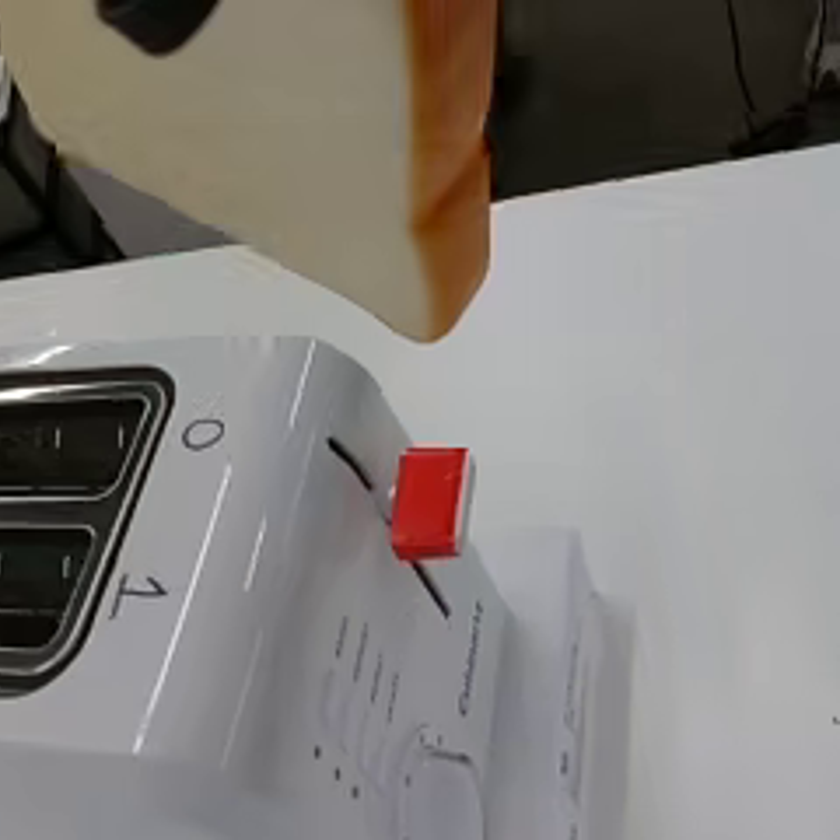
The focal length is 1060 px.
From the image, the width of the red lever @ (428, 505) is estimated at 2cm.
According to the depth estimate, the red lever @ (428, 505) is 31cm from the camera.
